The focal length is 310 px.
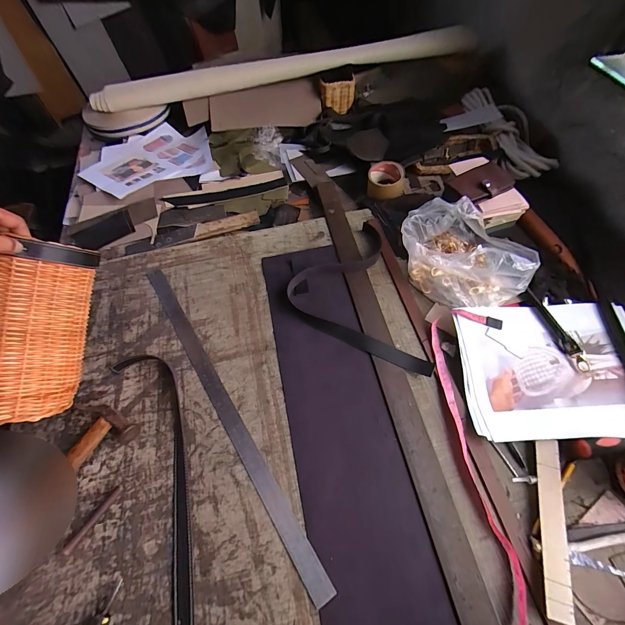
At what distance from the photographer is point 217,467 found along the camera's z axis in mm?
473

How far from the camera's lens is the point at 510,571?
15.77 inches

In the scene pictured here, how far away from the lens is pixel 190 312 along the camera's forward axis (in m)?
0.612

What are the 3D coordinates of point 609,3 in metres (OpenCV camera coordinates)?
(0.632, -0.658, 0.665)

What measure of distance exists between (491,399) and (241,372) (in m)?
0.410

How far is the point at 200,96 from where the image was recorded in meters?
0.968

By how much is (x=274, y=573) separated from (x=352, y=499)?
136 mm

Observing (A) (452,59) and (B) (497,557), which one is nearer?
(B) (497,557)

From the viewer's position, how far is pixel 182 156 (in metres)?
0.900

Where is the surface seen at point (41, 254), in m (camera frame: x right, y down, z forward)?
(-0.364, -0.077, 0.420)

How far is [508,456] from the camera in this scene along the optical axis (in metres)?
0.462

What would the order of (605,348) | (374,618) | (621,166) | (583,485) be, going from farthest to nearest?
(621,166) → (605,348) → (583,485) → (374,618)

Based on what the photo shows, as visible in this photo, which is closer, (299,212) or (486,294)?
(486,294)

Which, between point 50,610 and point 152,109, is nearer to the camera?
point 50,610

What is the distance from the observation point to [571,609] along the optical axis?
1.211 feet

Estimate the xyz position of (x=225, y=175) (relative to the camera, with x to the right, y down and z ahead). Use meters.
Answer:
(-0.239, -0.375, 0.853)

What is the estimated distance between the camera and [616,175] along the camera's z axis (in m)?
0.710

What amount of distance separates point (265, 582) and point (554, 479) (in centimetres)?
41.9

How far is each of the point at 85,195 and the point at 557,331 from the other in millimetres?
1111

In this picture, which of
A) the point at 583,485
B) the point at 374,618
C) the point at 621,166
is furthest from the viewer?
the point at 621,166

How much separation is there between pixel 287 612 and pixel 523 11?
138.6cm

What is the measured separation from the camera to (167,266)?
68.2 centimetres

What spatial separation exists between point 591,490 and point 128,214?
3.366 feet
